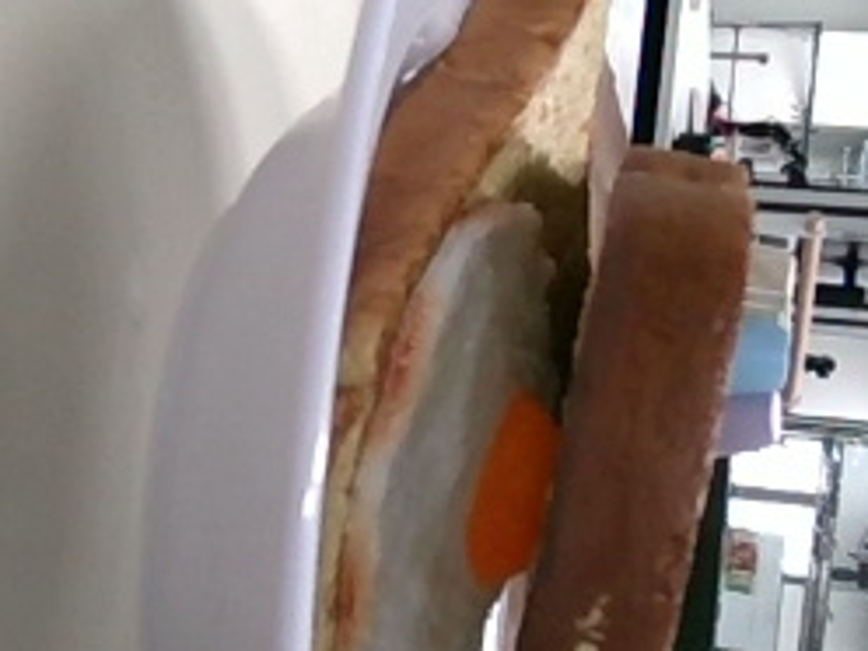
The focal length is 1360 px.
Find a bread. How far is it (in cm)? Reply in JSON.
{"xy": [652, 355], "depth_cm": 15.3}
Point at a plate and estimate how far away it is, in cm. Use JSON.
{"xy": [239, 439], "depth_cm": 16.4}
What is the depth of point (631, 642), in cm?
15.2
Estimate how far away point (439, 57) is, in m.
0.19
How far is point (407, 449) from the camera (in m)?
0.17
